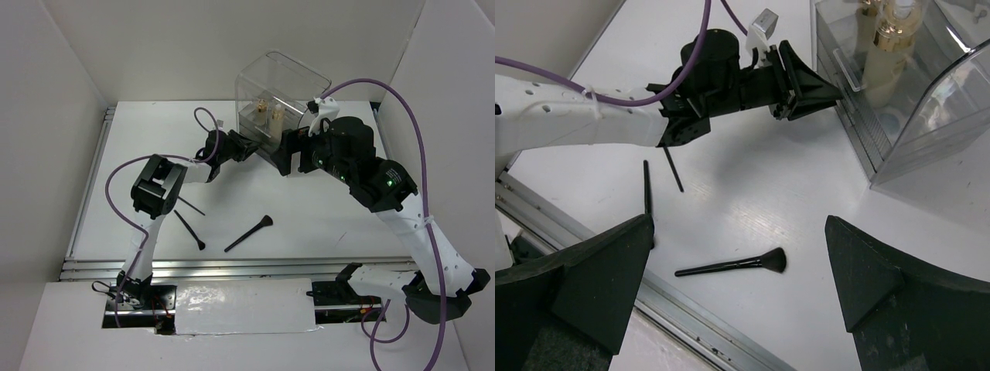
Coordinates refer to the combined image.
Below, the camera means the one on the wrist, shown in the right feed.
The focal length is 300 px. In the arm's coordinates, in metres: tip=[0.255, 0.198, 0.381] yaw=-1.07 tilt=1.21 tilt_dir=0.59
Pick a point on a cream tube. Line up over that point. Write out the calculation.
Cream tube: at (881, 65)
Where the gripper would land: (799, 266)
Error right in the image ≈ 0.119 m
Error up in the image ≈ 0.205 m
Image right, in the arm's axes = (cos(yaw), sin(yaw)) = (cos(-1.07), sin(-1.07)) = (0.480, -0.877)
Image up, in the arm's axes = (-sin(yaw), cos(yaw)) = (0.877, 0.480)
Move = error right × image right + error up × image up = 0.119 × (0.480, -0.877) + 0.205 × (0.877, 0.480) = (0.237, -0.006) m
Target = tip + move = (0.255, 0.198) + (0.237, -0.006) = (0.492, 0.192) m
Distance to move = √(0.237² + (-0.006)²) = 0.237 m
Already lined up (within 0.02 m)? 0.237 ≥ 0.02, so no
